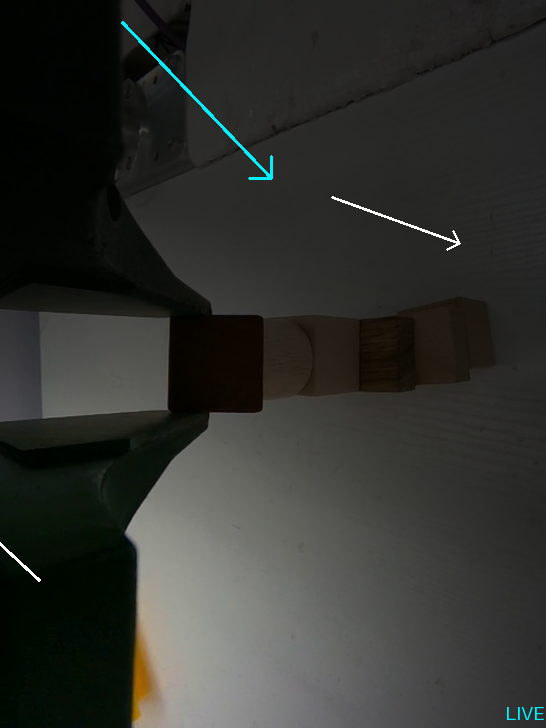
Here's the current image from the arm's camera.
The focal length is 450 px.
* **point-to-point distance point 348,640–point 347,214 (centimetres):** 24.8
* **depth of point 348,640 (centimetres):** 26.2
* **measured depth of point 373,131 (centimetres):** 23.7
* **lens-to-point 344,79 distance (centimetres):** 24.3
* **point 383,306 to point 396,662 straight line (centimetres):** 19.3
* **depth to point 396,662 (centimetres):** 24.0
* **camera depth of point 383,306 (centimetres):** 23.8
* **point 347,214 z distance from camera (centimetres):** 25.1
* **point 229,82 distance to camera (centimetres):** 30.5
